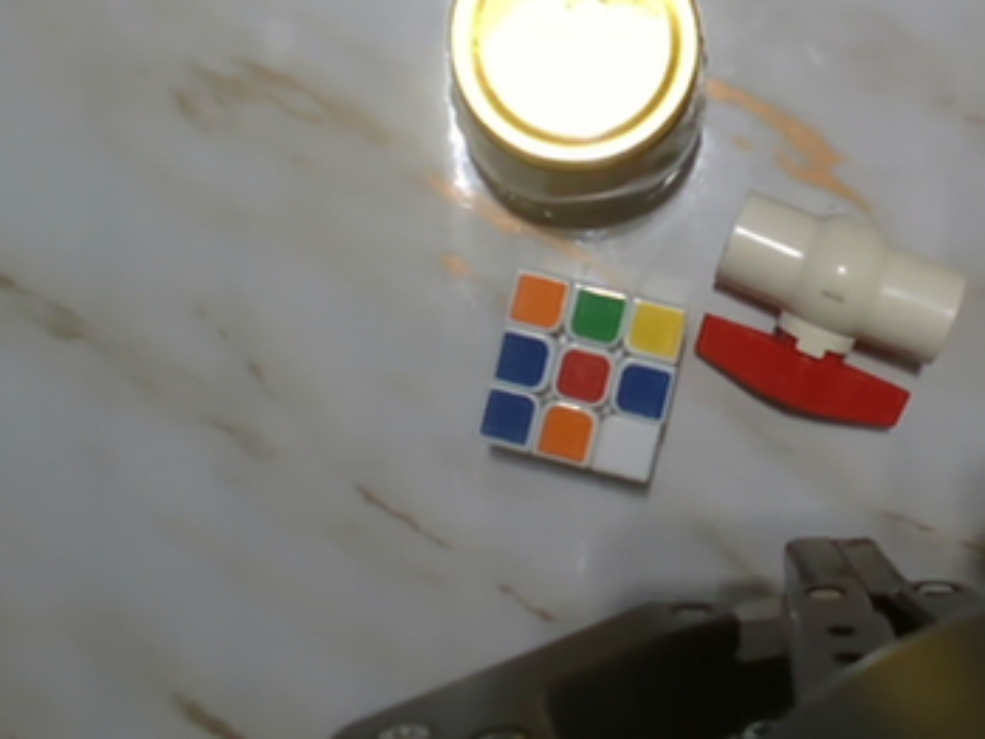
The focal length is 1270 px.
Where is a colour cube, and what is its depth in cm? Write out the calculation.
Pixel: (588, 351)
Endpoints: (563, 464), (607, 289)
Apparent span = sqrt((607 - 563)^2 + (464 - 289)^2) = 180 px
True span ≈ 5.5 cm
Distance = focal length * true span / apparent span = 1270 * 5.5 / 180 = 38.8 cm
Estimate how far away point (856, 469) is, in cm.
44.0
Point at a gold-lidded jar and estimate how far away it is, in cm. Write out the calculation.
Pixel: (577, 46)
Endpoints: (452, 70), (701, 70)
Apparent span = 701 - 452 = 249 px
True span ≈ 7.0 cm
Distance = focal length * true span / apparent span = 1270 * 7.0 / 249 = 35.7 cm
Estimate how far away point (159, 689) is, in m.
0.436
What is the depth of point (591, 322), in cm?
38.6
